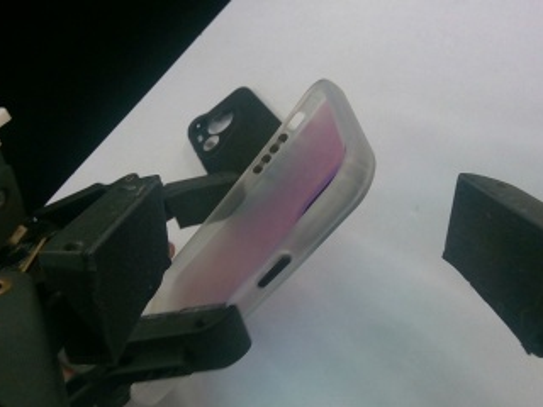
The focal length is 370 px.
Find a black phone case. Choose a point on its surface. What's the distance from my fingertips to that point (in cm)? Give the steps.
Where the fingertips would meet: pixel (310, 224), depth ≈ 11.2 cm
Black phone case: pixel (231, 128), depth ≈ 33.8 cm
Ahead = object depth - fingertip depth = 33.8 - 11.2 = 22.6 cm
Right of the fingertips ≈ -5.4 cm
Down from the fingertips ≈ -7.5 cm
Total distance = sqrt(ahead^2 + right^2 + down^2) = sqrt(22.6^2 + (-5.4)^2 + (-7.5)^2) = 24.4 cm
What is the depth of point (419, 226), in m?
0.21
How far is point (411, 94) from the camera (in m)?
0.27
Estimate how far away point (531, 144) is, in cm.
20.8
